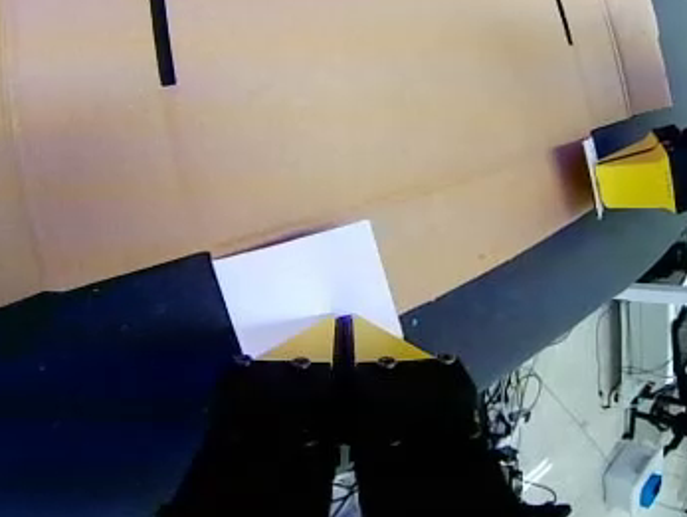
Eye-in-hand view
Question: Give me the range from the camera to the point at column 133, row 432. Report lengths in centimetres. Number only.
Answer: 10.3

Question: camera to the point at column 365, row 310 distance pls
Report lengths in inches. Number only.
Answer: 5.0

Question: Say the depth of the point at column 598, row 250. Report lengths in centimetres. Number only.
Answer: 18.9

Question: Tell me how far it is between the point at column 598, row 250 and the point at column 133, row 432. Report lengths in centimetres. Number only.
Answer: 21.5

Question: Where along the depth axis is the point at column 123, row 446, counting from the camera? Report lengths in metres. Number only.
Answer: 0.102

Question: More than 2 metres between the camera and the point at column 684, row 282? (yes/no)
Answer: no

